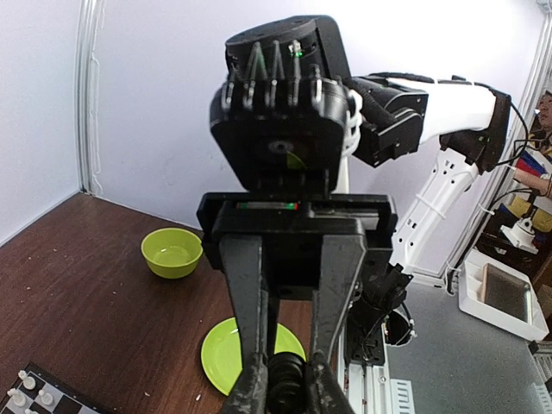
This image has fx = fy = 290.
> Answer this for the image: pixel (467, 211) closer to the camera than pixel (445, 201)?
no
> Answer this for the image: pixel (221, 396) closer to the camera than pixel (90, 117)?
yes
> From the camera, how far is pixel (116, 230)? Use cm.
56.8 cm
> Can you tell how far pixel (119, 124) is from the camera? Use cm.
63.3 cm
